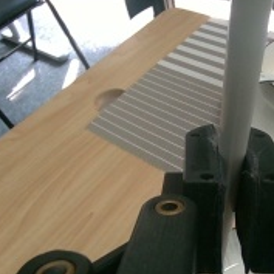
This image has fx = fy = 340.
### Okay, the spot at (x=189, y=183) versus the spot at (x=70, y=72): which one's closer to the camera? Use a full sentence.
Looking at the spot at (x=189, y=183) and the spot at (x=70, y=72), what sits nearer the lens is the spot at (x=189, y=183).

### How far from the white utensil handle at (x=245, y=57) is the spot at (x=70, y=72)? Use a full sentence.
The segment joining the spot at (x=70, y=72) and the white utensil handle at (x=245, y=57) has a length of 64.3 inches.

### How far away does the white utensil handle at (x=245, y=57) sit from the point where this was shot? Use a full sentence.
The depth of the white utensil handle at (x=245, y=57) is 2.6 inches.

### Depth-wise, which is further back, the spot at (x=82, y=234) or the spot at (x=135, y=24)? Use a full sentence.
Between the spot at (x=82, y=234) and the spot at (x=135, y=24), the greater distance from the camera belongs to the spot at (x=135, y=24).

